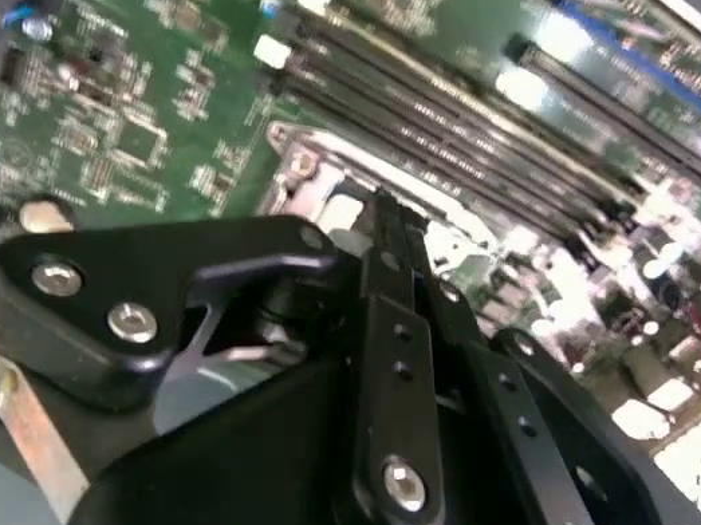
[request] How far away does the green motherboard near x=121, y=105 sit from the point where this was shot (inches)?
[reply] 7.6 inches
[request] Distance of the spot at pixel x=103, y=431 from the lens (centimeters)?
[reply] 6.7 centimeters
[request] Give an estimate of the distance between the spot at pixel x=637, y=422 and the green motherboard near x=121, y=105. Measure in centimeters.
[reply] 25.2 centimeters
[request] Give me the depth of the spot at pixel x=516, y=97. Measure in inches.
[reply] 7.4 inches
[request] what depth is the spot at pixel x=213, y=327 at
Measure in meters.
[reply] 0.099 meters
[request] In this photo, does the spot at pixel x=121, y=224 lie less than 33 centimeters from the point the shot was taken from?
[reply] yes
